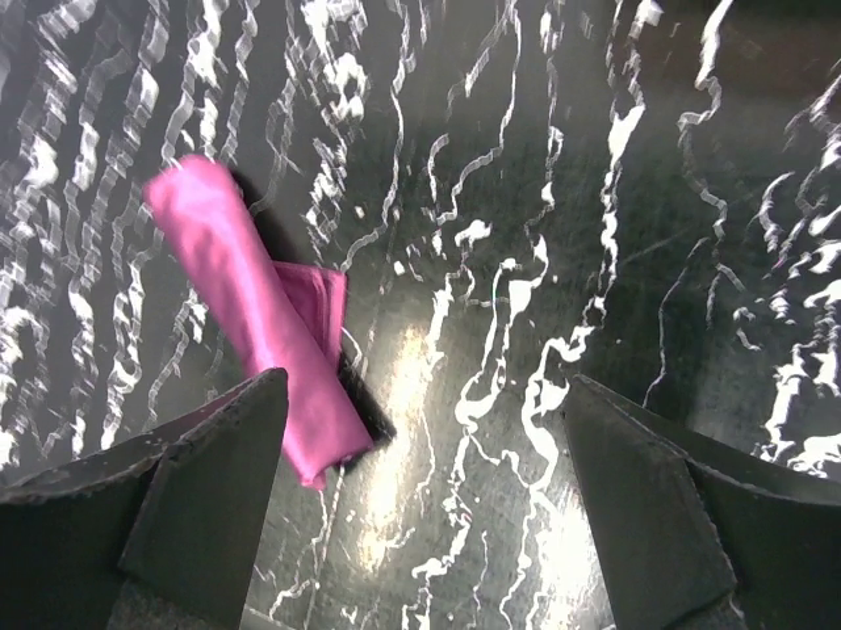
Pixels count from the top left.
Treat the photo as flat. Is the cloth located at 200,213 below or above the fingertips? Above
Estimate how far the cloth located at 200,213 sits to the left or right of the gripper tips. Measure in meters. Left 0.149 m
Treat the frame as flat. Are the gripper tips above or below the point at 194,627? Above
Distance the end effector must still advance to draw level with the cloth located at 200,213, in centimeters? About 19.7 cm
